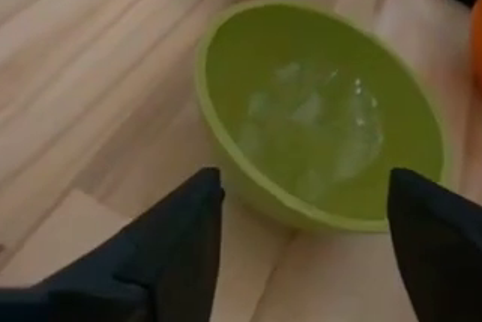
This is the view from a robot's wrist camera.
Query: Locate the green bowl and estimate the distance from the camera (inches). It may not be in the frame, in which case answer absent.
Result: (x=319, y=119), 15.5 in
